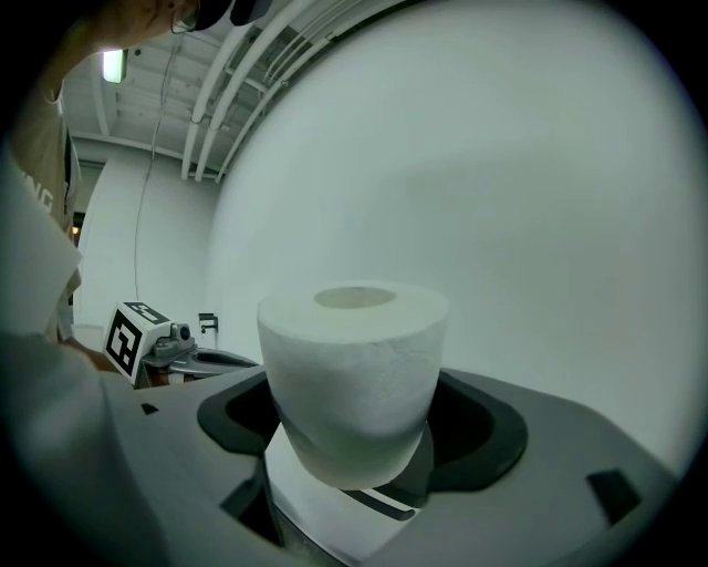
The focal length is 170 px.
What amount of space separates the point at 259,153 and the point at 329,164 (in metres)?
0.691

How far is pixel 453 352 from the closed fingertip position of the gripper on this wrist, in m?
0.113

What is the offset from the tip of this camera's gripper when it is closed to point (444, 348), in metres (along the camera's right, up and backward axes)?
(0.097, -0.013, -0.044)

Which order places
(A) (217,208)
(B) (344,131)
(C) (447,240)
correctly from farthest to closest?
1. (A) (217,208)
2. (B) (344,131)
3. (C) (447,240)

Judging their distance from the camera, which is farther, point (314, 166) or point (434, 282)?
point (314, 166)

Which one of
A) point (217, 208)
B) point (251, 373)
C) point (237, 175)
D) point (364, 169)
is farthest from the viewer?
point (217, 208)

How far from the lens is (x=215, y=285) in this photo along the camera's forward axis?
35.88 inches

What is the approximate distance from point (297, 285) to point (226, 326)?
62.8 centimetres

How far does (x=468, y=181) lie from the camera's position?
14.4 cm

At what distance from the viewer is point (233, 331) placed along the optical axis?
0.560m

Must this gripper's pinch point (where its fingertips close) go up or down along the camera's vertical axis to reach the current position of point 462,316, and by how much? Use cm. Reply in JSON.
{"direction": "up", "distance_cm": 2.1}

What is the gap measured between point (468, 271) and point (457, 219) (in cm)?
5.5

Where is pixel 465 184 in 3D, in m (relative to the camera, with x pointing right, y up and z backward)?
(0.119, 0.106, -0.146)

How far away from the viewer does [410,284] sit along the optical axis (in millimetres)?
178

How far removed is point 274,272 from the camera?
36.5 centimetres

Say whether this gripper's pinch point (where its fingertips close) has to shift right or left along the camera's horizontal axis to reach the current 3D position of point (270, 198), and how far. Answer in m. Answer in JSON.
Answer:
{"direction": "left", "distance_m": 0.244}

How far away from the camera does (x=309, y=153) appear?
33.6 cm

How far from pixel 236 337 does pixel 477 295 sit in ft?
2.352

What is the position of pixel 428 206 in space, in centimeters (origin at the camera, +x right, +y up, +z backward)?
(8.3, 8.6, -17.1)

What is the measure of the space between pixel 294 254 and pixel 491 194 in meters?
0.321

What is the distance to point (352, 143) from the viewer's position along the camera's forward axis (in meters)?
0.253

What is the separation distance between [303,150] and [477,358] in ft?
1.754

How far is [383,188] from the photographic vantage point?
0.683 feet

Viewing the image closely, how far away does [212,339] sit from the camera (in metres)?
0.919

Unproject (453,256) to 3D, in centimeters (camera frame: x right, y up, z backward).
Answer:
(9.9, 2.6, -15.3)

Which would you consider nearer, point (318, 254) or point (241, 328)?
point (318, 254)
